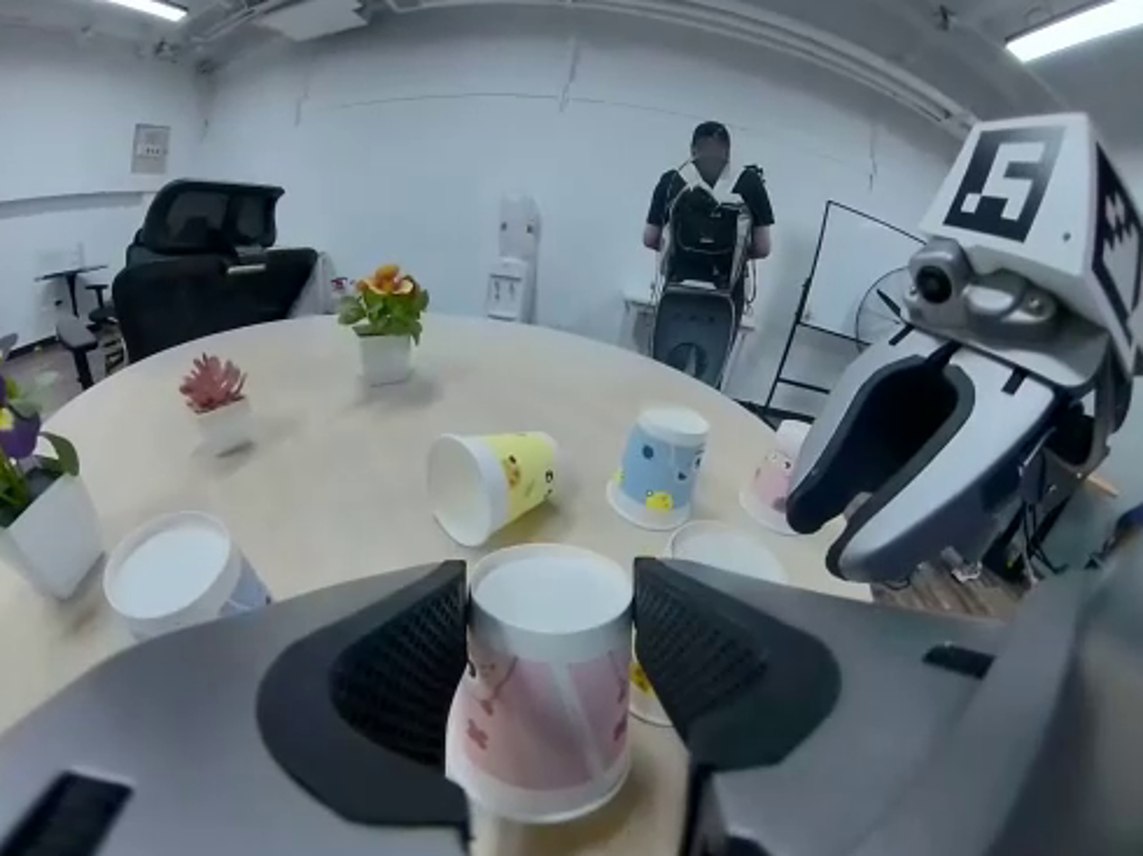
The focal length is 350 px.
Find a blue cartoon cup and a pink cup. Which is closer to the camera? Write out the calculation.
Blue cartoon cup: at (654, 486), depth ≈ 25.3 cm
Pink cup: at (535, 614), depth ≈ 8.6 cm
Comparison: 8.6 < 25.3
Answer: pink cup
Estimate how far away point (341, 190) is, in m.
2.610
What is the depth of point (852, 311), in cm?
211.6
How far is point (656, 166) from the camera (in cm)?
226.4
